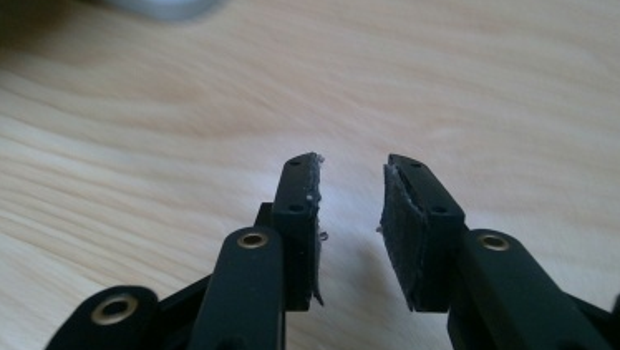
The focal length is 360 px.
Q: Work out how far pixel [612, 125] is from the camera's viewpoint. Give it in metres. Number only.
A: 0.145
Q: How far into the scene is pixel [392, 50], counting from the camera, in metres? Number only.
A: 0.168
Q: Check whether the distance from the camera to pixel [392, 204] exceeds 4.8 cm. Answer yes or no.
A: Yes.
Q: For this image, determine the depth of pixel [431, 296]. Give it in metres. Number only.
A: 0.076
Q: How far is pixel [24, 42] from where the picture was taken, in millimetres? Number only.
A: 175
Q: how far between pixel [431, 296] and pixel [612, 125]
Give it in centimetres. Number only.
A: 13.0
